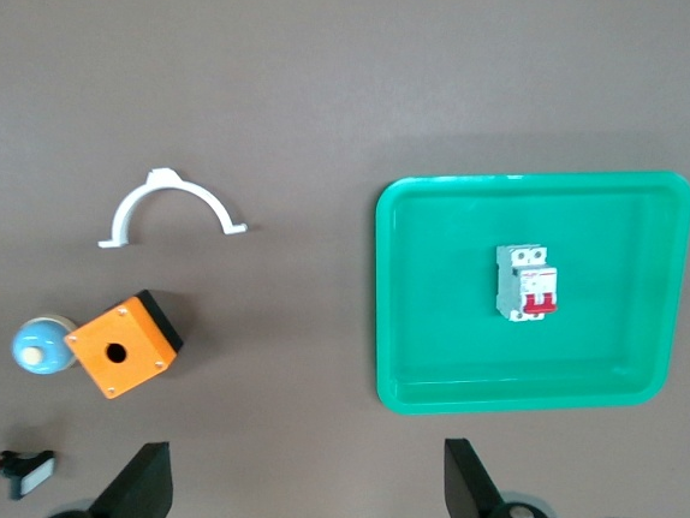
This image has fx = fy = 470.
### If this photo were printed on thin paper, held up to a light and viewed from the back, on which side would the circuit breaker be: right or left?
left

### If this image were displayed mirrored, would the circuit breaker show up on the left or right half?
left

